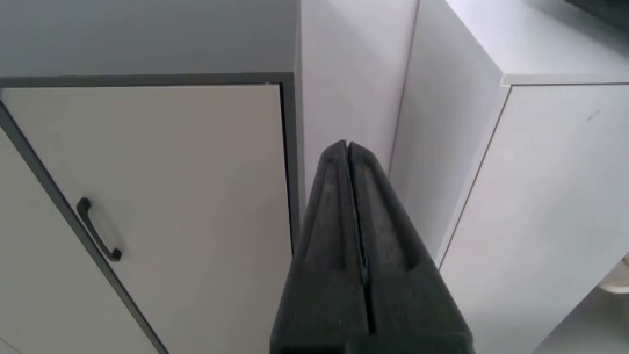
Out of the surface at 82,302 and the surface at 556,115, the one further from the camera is the surface at 82,302.
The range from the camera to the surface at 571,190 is 45.8 cm.
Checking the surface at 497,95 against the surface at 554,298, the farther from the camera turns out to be the surface at 554,298.
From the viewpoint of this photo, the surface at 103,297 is 60.3 cm away.
